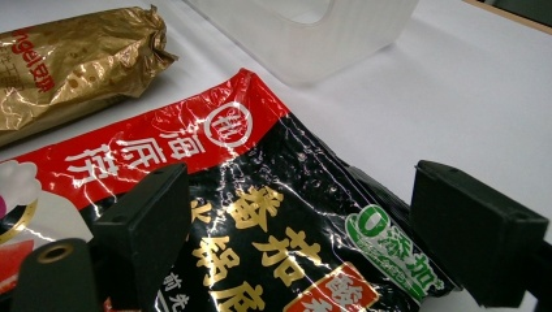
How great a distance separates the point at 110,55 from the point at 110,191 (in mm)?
103

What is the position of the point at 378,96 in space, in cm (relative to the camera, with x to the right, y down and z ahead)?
(7.7, -4.4, 21.1)

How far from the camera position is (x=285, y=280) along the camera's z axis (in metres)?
0.108

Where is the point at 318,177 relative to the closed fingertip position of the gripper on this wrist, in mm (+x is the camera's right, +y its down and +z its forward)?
(11, 3, 16)

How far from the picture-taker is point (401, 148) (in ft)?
0.596

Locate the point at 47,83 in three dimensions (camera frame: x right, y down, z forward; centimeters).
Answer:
(-13.2, -4.2, 16.2)

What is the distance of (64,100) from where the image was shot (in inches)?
6.34

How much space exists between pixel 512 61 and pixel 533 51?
0.036 m

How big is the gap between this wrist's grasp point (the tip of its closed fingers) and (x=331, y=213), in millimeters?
25

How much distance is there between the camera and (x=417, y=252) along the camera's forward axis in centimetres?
10.7

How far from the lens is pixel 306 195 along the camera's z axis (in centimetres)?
12.7

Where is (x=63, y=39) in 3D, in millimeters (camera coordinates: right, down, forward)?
(-132, -73, 175)

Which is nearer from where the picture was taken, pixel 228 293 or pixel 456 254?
pixel 456 254

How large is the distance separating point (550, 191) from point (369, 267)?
0.144m

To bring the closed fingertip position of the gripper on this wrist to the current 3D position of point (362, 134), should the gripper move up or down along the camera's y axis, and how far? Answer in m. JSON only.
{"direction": "up", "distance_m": 0.021}

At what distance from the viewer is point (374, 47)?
0.229 metres

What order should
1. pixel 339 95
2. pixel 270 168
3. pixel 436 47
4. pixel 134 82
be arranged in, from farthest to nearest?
1. pixel 436 47
2. pixel 339 95
3. pixel 134 82
4. pixel 270 168

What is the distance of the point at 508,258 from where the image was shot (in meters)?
0.062

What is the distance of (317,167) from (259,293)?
2.28 inches

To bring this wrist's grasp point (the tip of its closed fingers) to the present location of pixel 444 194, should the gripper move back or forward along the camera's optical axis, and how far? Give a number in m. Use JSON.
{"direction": "back", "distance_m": 0.036}

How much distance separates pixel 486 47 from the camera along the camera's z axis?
0.866ft

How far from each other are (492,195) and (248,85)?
0.405ft

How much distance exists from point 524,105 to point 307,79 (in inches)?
6.61

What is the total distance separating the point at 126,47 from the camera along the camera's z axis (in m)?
0.179

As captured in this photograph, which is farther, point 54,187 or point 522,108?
point 522,108

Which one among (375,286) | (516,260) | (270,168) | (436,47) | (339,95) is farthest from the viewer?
(436,47)

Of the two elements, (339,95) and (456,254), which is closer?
(456,254)
